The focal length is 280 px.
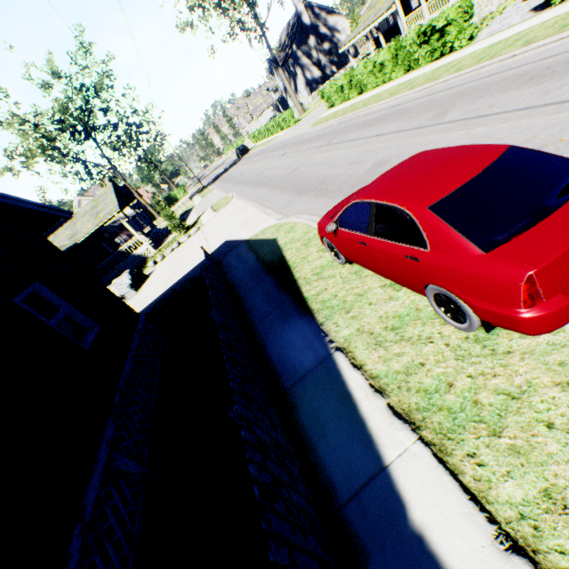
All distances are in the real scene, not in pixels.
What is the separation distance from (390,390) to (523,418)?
127 cm

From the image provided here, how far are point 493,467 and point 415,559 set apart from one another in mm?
1017

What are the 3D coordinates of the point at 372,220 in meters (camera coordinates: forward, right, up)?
(4.11, 1.28, 0.93)

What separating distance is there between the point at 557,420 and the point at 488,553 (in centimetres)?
122

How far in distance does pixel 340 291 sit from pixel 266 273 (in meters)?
3.16

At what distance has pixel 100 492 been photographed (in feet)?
13.9

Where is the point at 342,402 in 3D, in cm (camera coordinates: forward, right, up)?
(380, 78, -157)

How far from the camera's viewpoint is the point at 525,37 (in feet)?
32.1

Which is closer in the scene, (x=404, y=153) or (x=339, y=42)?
(x=404, y=153)

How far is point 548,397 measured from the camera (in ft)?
8.54

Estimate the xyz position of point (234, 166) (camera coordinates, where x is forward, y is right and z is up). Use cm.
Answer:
(4447, -785, 1841)

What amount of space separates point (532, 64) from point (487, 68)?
92.4 inches

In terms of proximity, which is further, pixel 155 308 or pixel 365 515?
pixel 155 308

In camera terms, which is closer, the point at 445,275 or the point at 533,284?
the point at 533,284

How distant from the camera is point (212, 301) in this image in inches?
226

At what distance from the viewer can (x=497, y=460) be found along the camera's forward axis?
2.50 metres

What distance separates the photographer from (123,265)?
83.8 feet

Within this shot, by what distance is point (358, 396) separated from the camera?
12.2ft

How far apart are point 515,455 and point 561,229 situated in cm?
200

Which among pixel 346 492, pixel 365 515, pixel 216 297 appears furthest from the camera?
pixel 216 297

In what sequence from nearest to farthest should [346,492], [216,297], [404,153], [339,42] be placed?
1. [346,492]
2. [216,297]
3. [404,153]
4. [339,42]

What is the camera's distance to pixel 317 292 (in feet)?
19.7

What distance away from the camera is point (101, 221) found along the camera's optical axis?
23.4 metres
